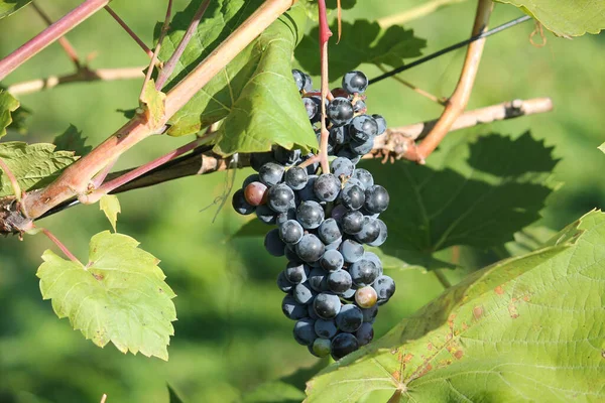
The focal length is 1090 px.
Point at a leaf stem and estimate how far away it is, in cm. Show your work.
Location: (129, 31)
Opposite edges: (106, 5), (152, 56)
Size in the image = √((152 - 106)² + (56 - 5)²) = 69 px
Real size ≈ 3.8 cm
Distance = focal length × real size / size in the image = 1090 × 3.8 / 69 = 60.0 cm
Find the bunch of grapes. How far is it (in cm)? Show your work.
Location: (326, 223)
Opposite edges: (308, 76), (334, 358)
Size in the image = √((334 - 308)² + (358 - 76)²) = 283 px
Real size ≈ 14.9 cm
Distance = focal length × real size / size in the image = 1090 × 14.9 / 283 = 57.4 cm
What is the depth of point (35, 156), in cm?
58.7
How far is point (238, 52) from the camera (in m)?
0.579
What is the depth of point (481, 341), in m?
0.585
